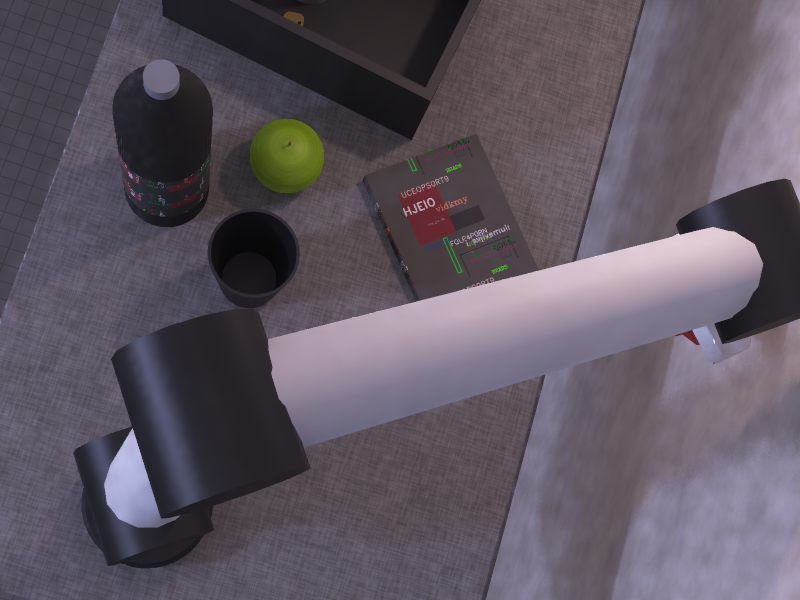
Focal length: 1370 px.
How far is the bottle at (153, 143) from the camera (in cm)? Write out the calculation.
Physical size: about 8.3 cm
Opposite edges: (117, 143), (211, 143)
Size in pixels = 211 - 117 = 94 px
Distance = focal length * physical size / size in pixels = 1370 * 8.3 / 94 = 121.0 cm
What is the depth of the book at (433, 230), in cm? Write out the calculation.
Physical size: about 13.5 cm
Opposite edges: (393, 248), (506, 199)
Size in pixels = sqrt((506 - 393)^2 + (248 - 199)^2) = 123 px
Distance = focal length * physical size / size in pixels = 1370 * 13.5 / 123 = 150.4 cm
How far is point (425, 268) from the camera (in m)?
1.442
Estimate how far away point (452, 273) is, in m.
1.445
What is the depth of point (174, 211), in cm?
137.4
